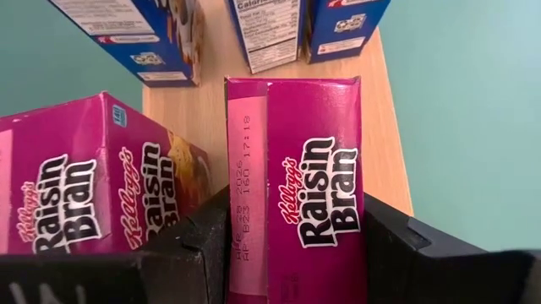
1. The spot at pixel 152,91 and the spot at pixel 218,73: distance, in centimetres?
5.1
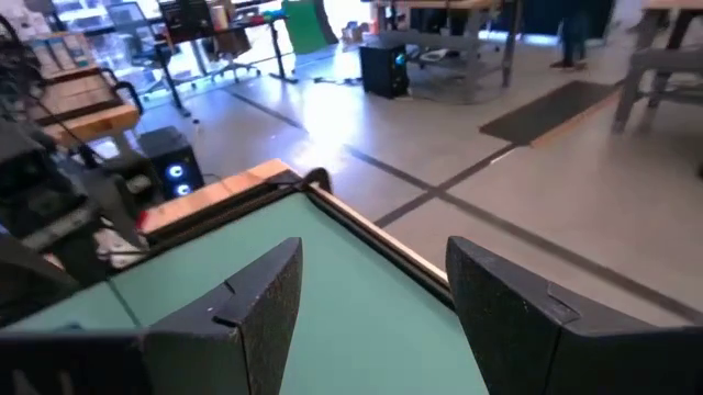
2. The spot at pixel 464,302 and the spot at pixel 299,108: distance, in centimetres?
334.7
